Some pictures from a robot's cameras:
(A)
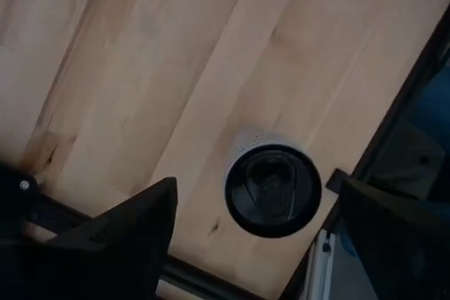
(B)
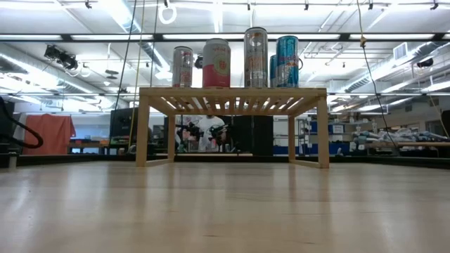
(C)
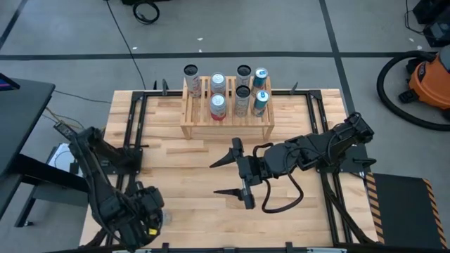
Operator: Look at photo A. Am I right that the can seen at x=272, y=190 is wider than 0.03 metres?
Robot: Yes
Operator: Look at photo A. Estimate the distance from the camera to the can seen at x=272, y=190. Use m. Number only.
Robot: 0.167
